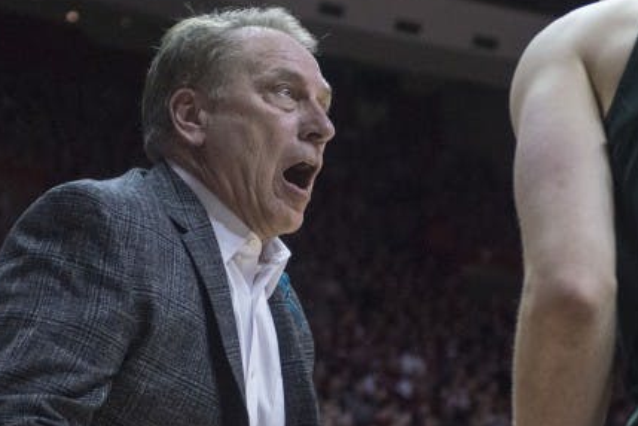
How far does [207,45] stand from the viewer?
2.37m

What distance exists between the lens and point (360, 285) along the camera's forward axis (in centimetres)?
2031

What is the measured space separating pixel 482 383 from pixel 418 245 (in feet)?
11.9

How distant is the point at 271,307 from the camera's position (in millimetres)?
2382

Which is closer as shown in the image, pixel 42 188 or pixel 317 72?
pixel 317 72

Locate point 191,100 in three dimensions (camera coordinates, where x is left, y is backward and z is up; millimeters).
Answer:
(179, -2366, 157)

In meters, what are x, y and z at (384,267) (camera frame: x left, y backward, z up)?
(-0.82, -21.03, -0.68)

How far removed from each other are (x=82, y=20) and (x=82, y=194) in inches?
815

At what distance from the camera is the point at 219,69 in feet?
7.71

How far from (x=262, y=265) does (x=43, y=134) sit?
61.0ft

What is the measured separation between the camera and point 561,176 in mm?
1633

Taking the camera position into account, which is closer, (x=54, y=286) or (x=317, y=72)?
(x=54, y=286)

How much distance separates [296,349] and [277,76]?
380 mm

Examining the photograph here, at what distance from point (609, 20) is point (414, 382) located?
16.7 metres

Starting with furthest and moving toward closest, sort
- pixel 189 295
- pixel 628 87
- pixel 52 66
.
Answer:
pixel 52 66, pixel 189 295, pixel 628 87

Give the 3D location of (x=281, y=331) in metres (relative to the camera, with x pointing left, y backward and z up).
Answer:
(0.05, -2.35, -0.17)

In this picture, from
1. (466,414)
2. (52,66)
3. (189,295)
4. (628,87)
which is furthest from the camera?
(52,66)

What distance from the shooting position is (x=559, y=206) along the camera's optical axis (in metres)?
1.61

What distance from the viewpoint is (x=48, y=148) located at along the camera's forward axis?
20407 millimetres

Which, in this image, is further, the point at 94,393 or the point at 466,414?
the point at 466,414

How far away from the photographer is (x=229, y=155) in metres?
2.31

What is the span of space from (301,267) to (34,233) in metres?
18.0

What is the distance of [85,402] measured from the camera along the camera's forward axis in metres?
1.90
